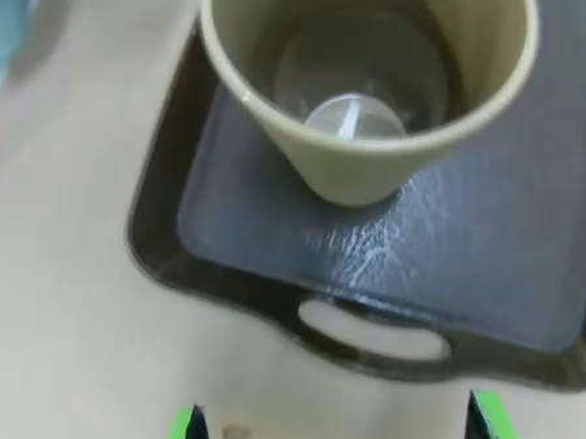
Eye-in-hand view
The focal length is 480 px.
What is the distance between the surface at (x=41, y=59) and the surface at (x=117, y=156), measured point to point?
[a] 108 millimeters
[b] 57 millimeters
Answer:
a
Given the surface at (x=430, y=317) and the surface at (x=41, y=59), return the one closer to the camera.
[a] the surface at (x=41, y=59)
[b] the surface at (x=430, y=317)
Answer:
b
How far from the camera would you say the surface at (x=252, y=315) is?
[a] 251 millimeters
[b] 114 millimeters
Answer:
a
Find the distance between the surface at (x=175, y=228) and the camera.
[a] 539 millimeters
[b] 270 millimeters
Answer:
b
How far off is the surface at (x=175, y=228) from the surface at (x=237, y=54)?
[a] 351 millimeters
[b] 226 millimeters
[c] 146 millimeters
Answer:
c
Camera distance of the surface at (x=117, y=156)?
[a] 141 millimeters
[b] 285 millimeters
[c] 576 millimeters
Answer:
b
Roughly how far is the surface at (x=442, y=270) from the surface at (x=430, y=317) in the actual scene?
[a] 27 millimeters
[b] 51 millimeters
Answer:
a
